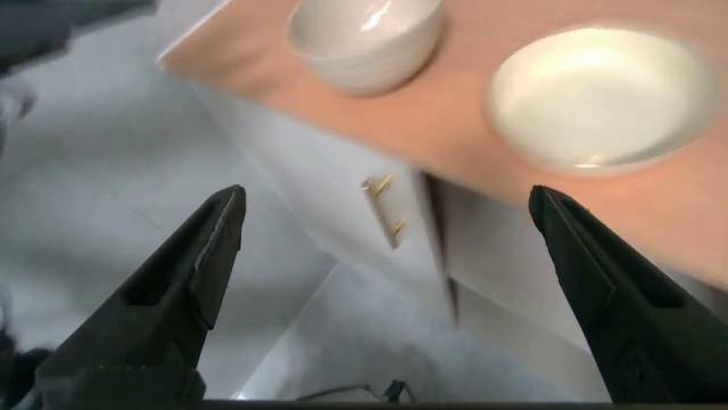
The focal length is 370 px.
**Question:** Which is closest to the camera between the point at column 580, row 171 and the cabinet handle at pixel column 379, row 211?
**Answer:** the point at column 580, row 171

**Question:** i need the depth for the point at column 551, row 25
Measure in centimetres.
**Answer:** 37.6 centimetres

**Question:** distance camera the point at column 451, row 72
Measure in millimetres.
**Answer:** 368 millimetres

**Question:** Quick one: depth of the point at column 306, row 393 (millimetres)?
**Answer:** 1010 millimetres

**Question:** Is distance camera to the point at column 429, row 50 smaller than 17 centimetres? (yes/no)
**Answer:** no

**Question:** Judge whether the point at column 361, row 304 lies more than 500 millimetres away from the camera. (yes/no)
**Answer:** yes

